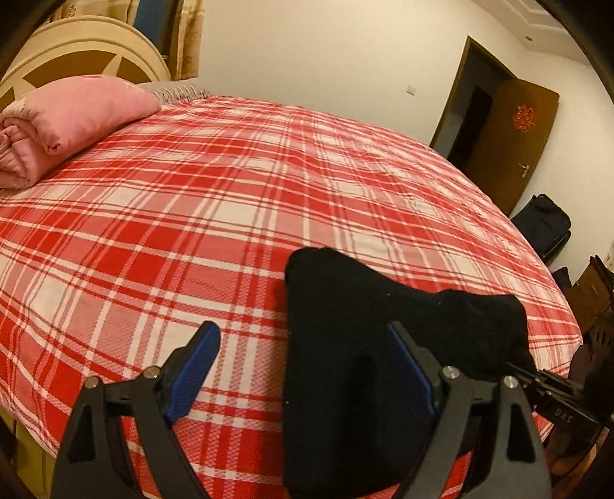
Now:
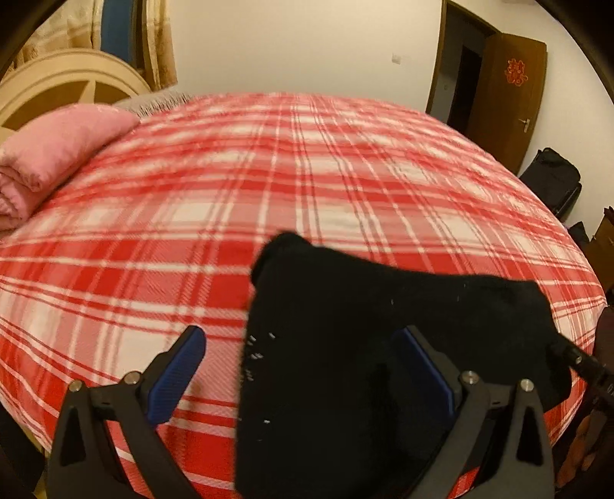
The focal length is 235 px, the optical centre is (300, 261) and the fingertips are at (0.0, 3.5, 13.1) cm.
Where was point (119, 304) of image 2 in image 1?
[162, 295]
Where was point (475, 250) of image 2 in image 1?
[476, 284]
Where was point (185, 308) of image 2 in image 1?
[241, 307]
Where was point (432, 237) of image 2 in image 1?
[443, 269]
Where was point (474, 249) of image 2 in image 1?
[475, 283]
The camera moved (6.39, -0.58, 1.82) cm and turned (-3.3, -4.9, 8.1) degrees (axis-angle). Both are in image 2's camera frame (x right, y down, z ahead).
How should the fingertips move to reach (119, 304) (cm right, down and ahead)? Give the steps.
Match in image 1: (162, 295)
Lens distortion: too large to triangulate
Estimated depth ≈ 15.9 cm
Right of the camera ≈ -15.8 cm
Down from the camera ≈ 3.8 cm
Offset = (right, down, depth) - fingertips = (-15.8, 3.8, 15.9) - (0.0, 3.5, 13.1) = (-15.8, 0.3, 2.8) cm
Between the fingers? no
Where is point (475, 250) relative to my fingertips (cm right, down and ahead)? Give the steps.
Match in image 1: (476, 284)
Lens distortion: too large to triangulate
Estimated depth ≈ 23.5 cm
Right of the camera ≈ 22.1 cm
Down from the camera ≈ -1.4 cm
Offset = (right, down, depth) - fingertips = (22.1, -1.4, 23.5) - (0.0, 3.5, 13.1) = (22.1, -4.9, 10.4) cm
Between the fingers? no
